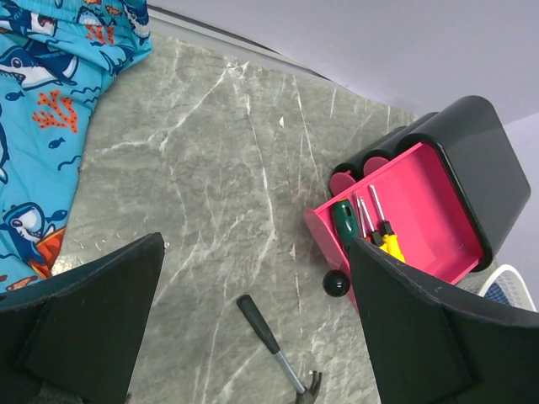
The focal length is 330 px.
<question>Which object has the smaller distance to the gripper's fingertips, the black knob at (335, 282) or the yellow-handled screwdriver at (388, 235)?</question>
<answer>The black knob.</answer>
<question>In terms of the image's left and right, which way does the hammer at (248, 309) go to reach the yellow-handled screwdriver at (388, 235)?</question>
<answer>Right.</answer>
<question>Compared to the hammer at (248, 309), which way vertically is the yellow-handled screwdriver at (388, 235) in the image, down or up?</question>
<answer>Up.</answer>
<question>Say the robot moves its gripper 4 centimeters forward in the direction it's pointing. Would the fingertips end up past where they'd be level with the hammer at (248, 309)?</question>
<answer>No.</answer>
